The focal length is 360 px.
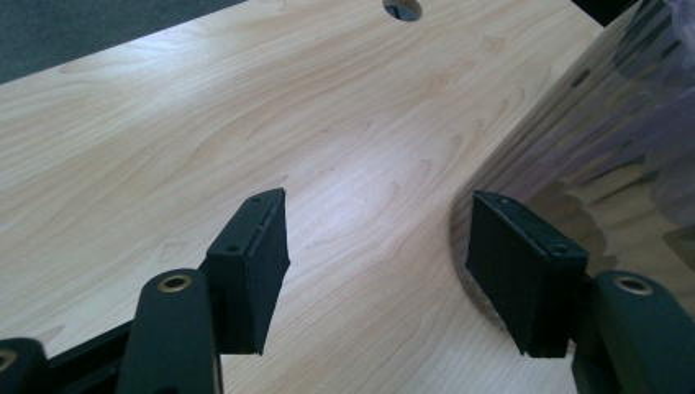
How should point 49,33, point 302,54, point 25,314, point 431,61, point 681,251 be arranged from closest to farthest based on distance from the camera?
point 681,251
point 25,314
point 302,54
point 431,61
point 49,33

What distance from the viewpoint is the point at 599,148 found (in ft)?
0.540

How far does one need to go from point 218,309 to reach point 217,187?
0.725 feet

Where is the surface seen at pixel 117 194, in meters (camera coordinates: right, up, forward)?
(-0.168, 0.002, 0.258)

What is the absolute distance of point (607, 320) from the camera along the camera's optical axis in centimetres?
6.0

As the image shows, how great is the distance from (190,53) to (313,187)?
0.173m

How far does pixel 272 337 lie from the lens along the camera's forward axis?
0.239m

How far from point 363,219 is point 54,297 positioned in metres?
0.214

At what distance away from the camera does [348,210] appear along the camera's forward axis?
0.953ft

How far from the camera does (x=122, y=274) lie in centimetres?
23.6

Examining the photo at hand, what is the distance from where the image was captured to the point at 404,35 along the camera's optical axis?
396 millimetres

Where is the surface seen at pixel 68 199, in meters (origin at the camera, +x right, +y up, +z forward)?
(-0.198, -0.002, 0.249)

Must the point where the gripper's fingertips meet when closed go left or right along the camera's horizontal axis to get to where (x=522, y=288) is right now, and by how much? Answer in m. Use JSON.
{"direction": "right", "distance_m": 0.028}

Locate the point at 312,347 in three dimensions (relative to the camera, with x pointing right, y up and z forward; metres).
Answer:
(-0.024, -0.102, 0.242)

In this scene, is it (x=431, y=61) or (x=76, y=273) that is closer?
(x=76, y=273)

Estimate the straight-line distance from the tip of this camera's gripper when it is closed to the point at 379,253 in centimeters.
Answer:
17.1

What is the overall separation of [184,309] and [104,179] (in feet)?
0.830

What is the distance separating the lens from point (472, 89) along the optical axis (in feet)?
1.251

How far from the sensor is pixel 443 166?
1.081 ft

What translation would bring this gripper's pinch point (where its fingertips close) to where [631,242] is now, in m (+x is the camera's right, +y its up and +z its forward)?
(0.118, -0.013, 0.045)

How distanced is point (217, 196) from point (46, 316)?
126 mm

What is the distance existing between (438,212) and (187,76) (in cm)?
25.1

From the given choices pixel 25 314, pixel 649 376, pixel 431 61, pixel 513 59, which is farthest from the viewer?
pixel 513 59

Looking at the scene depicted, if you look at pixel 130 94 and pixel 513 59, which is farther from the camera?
pixel 513 59

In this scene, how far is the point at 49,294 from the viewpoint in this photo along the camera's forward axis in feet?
0.732

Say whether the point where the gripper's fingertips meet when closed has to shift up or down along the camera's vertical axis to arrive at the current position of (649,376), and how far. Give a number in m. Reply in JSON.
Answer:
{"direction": "down", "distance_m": 0.017}

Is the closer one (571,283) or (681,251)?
(571,283)
